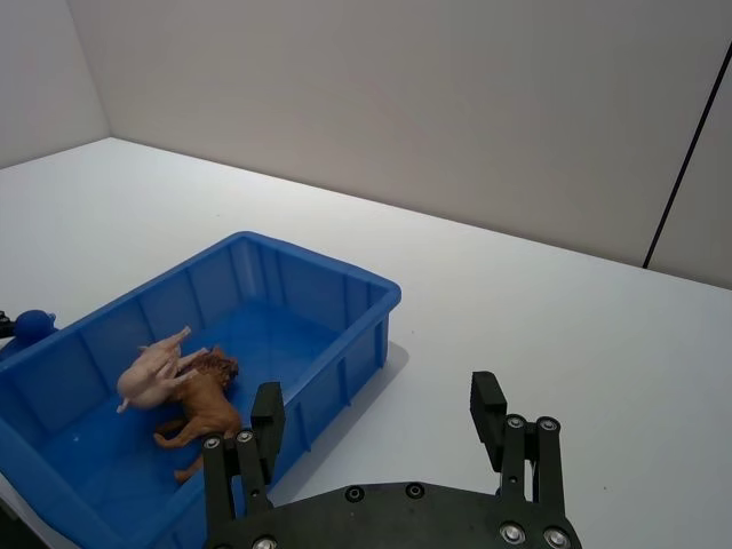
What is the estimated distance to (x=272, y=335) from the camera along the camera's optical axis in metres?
0.407

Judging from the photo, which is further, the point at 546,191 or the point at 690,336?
the point at 546,191

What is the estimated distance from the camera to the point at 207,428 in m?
0.300

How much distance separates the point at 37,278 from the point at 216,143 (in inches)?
14.54

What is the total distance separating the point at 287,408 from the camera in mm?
262

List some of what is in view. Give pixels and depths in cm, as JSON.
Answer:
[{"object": "pig", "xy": [154, 372], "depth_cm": 30.8}, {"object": "box", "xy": [344, 286], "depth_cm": 37.6}]

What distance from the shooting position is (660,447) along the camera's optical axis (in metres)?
0.310

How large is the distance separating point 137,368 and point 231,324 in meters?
0.118

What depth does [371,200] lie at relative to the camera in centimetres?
64.0

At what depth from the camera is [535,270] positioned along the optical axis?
0.490 meters

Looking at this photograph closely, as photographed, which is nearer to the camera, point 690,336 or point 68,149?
point 690,336

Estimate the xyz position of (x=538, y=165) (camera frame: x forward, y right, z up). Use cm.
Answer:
(50.3, 19.5, 12.3)

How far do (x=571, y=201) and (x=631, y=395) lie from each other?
9.28 inches

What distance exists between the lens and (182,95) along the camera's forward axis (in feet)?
2.450

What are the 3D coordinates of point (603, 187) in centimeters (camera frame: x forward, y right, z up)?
(47.8, 25.6, 9.4)

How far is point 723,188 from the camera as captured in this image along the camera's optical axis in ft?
1.381

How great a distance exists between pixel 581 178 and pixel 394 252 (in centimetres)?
21.9

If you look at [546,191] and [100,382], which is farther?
[546,191]
